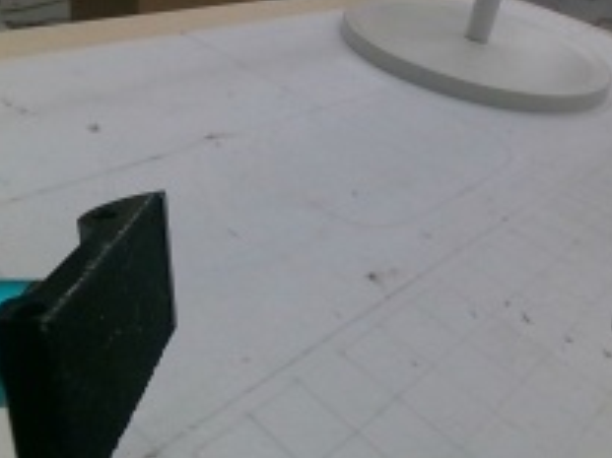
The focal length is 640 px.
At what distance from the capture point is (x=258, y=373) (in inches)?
7.75

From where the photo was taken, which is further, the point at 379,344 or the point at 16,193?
the point at 16,193

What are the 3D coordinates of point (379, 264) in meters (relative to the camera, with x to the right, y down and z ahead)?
(0.029, 0.014, 0.253)

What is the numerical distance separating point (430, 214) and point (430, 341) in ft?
0.278

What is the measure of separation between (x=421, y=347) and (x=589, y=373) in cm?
6.0

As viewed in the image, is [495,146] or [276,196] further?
[495,146]

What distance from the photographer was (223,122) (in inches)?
13.07

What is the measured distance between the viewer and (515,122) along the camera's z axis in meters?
0.399

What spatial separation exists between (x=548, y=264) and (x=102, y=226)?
0.224 metres

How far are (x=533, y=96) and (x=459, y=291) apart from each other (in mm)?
218

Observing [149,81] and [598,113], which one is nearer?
[149,81]

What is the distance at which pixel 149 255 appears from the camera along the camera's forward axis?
3.71 inches

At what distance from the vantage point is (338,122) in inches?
13.96

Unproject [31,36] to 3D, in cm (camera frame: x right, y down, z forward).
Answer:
(-16.6, -11.7, 39.0)

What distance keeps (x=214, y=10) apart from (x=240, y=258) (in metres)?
0.314

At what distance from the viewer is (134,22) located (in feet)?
1.444

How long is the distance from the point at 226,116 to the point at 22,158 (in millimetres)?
105

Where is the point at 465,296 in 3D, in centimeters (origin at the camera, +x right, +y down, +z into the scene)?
(6.1, 2.6, 24.3)

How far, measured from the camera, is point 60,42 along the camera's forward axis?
38.8 centimetres

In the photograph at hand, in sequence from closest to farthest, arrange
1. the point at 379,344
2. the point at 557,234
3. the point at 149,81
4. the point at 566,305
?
1. the point at 379,344
2. the point at 566,305
3. the point at 557,234
4. the point at 149,81

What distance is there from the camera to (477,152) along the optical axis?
352 millimetres

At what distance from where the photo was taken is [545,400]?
0.674ft

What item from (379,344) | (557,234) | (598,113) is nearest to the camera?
(379,344)
